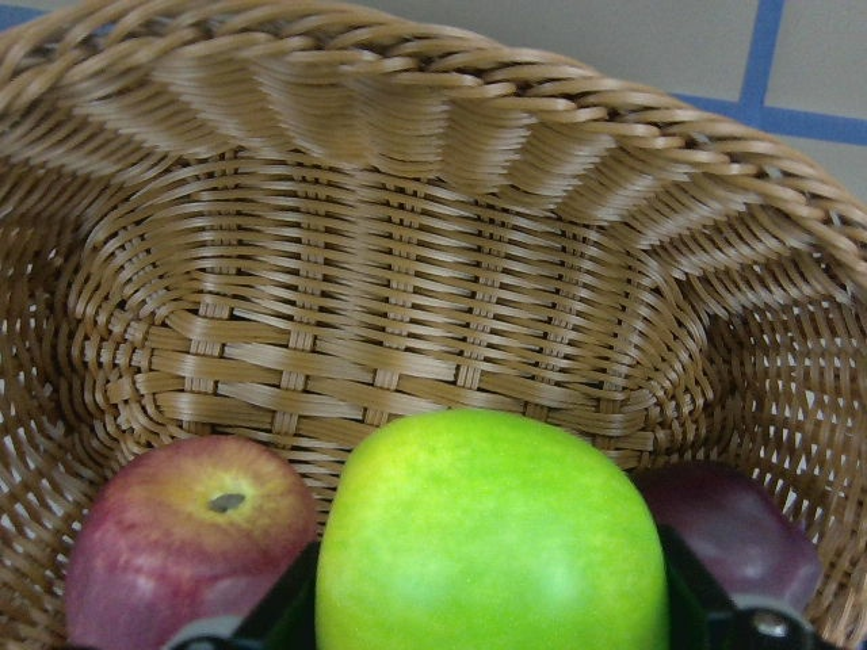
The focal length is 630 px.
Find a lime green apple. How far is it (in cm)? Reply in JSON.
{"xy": [482, 528], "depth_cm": 12.6}
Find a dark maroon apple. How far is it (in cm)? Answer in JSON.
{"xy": [197, 527], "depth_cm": 18.6}
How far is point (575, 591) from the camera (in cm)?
12.3
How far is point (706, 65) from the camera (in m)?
0.241
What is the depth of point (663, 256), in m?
0.245
